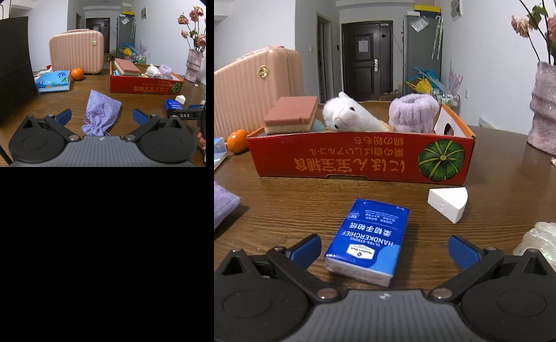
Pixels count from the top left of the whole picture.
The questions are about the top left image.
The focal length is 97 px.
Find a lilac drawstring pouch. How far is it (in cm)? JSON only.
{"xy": [102, 113], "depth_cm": 20.9}
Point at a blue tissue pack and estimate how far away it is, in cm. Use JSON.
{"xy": [54, 81], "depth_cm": 33.1}
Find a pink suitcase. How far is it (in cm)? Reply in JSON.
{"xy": [76, 51], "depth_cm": 45.7}
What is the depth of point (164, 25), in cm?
101.1
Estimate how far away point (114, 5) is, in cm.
313.0
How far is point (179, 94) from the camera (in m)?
0.34
